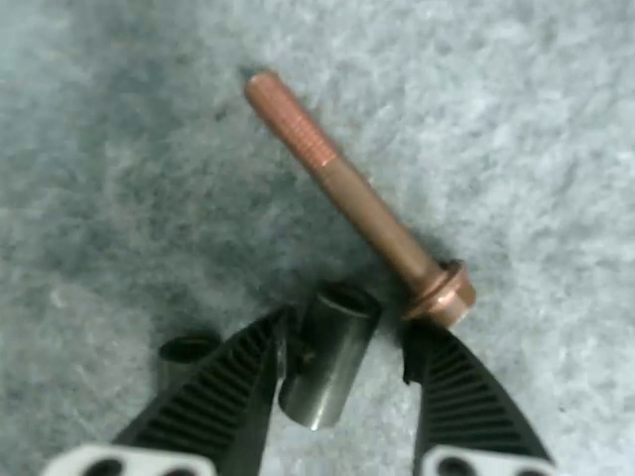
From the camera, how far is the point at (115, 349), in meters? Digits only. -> 0.147
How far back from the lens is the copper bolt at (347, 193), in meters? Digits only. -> 0.120
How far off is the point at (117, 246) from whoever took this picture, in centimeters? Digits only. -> 13.8
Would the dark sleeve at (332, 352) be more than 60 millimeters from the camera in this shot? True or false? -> true
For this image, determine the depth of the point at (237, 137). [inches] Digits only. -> 5.0
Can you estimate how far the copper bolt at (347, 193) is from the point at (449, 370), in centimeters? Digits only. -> 5.1
